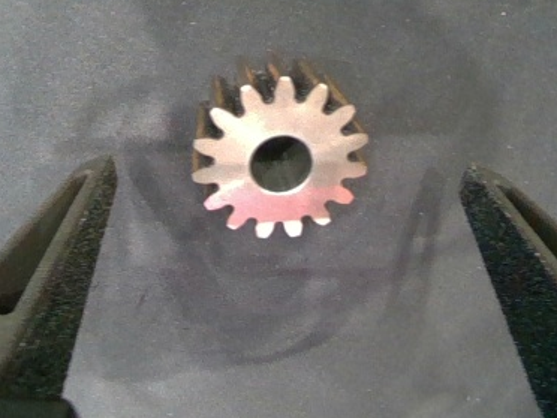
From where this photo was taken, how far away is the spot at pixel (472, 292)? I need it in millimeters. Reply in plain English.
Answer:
Looking through the camera, the spot at pixel (472, 292) is about 185 mm away.
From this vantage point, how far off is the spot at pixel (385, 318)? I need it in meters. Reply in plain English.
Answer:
In this image, the depth of the spot at pixel (385, 318) is roughly 0.185 m.
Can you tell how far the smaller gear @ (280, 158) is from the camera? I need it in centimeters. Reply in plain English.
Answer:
The smaller gear @ (280, 158) appears at a camera distance of 12.6 cm.
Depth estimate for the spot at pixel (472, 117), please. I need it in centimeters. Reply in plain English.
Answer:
From the viewpoint of this photo, the spot at pixel (472, 117) is 14.6 cm away.
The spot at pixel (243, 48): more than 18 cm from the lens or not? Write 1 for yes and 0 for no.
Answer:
0
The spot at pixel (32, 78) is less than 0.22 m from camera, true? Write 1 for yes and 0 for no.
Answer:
1
